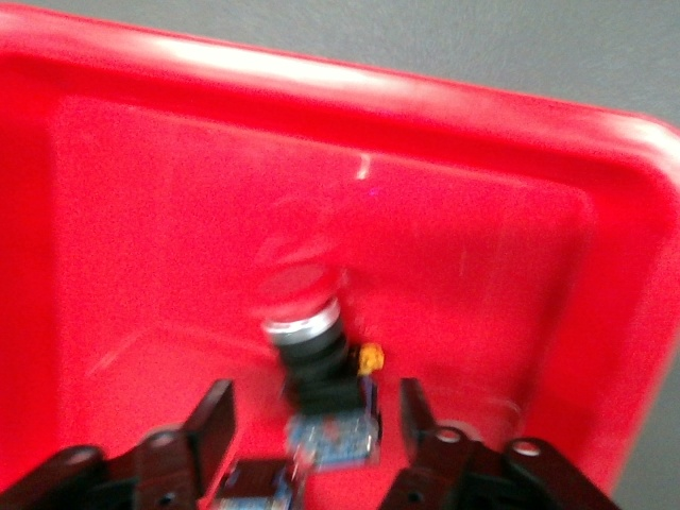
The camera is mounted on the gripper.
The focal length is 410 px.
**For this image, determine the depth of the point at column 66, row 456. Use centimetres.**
Relative to the camera, the point at column 66, row 456 sits at a depth of 10.3cm.

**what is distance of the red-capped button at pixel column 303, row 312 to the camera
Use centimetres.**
The range from the camera to the red-capped button at pixel column 303, row 312 is 16.5cm.

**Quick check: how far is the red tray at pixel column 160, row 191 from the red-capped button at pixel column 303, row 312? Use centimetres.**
The red-capped button at pixel column 303, row 312 lies at a distance from the red tray at pixel column 160, row 191 of about 7.7cm.

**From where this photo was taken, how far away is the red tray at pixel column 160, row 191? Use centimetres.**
From the lens, the red tray at pixel column 160, row 191 is about 16.9cm away.

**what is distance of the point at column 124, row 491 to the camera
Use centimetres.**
Looking through the camera, the point at column 124, row 491 is about 10.3cm away.

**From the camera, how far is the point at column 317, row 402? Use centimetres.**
The point at column 317, row 402 lies at roughly 16.7cm from the camera.

